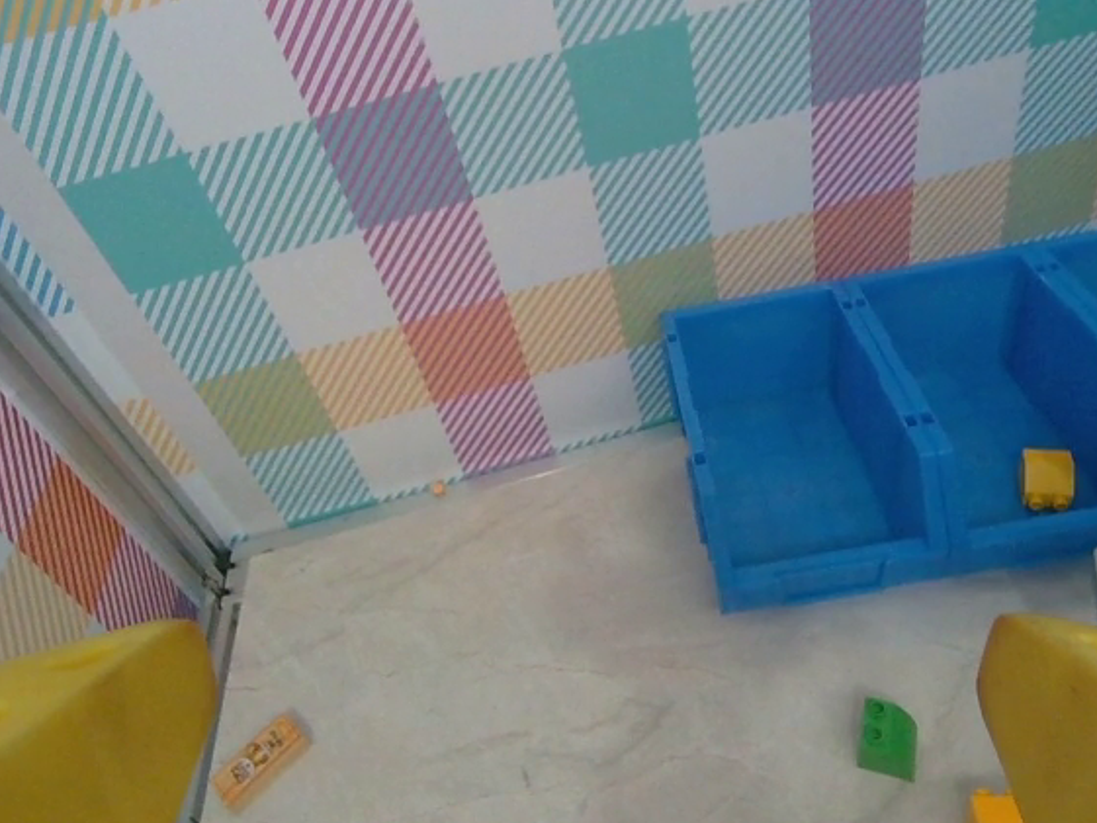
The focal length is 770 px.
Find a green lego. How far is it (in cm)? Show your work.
Pixel: (886, 737)
Edge pixels: (884, 774), (893, 704)
Size in the image = √((893 - 884)² + (774 - 704)²) = 71 px
True size ≈ 4.0 cm
Distance = focal length × true size / size in the image = 770 × 4.0 / 71 = 43.4 cm
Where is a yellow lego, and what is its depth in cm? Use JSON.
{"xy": [1049, 474], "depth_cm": 55.4}
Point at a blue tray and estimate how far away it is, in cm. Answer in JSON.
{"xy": [861, 415], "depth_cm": 60.2}
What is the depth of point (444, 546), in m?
0.652
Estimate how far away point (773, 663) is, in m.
0.517
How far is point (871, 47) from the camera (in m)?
0.557
